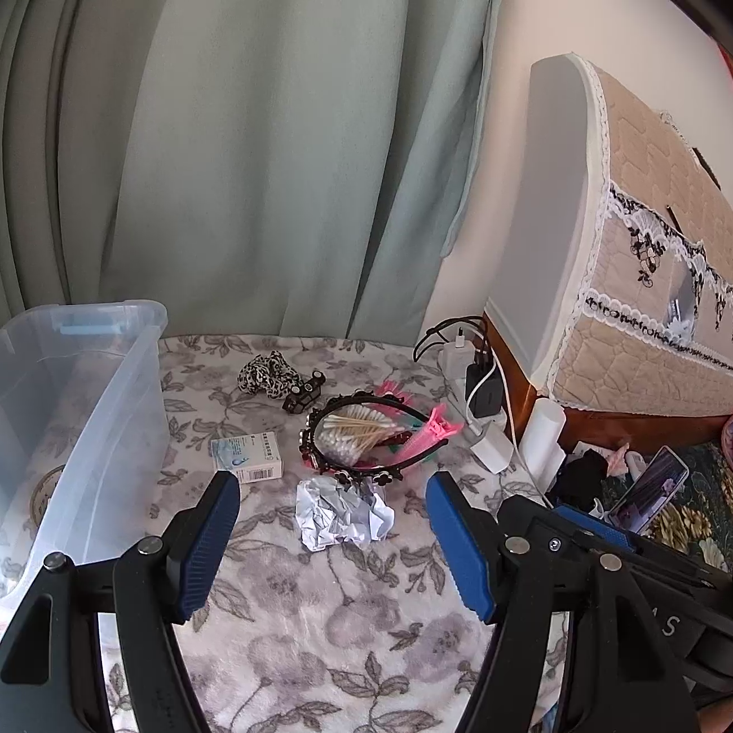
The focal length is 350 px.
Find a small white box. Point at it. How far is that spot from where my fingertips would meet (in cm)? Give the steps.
Where the fingertips would meet: pixel (330, 478), depth: about 13.1 cm
Small white box: pixel (248, 457), depth: about 34.6 cm
Ahead = object depth - fingertip depth = 34.6 - 13.1 = 21.5 cm
Right of the fingertips: about -8.5 cm
Down from the fingertips: about 3.7 cm
Total distance = sqrt(ahead^2 + right^2 + down^2) = sqrt(21.5^2 + (-8.5)^2 + 3.7^2) = 23.4 cm
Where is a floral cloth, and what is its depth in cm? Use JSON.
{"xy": [321, 621], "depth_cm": 24.4}
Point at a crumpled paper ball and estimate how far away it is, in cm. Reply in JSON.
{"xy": [341, 513], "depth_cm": 27.7}
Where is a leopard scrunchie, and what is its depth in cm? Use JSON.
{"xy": [268, 370], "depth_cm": 43.5}
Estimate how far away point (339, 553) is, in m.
0.298
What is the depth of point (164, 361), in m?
0.497
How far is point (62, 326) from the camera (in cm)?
29.1
